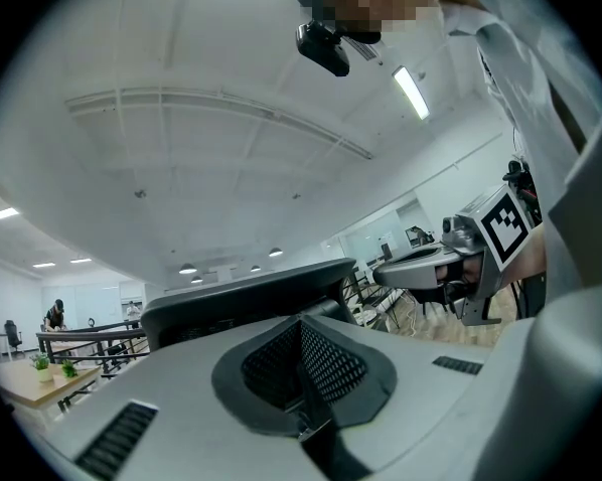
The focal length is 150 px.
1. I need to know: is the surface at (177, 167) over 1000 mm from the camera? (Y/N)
Y
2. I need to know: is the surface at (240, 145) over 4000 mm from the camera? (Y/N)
N
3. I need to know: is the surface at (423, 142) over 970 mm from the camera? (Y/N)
Y
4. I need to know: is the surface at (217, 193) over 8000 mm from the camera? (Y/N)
N
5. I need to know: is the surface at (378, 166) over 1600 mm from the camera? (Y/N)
Y
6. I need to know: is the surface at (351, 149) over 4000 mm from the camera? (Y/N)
N
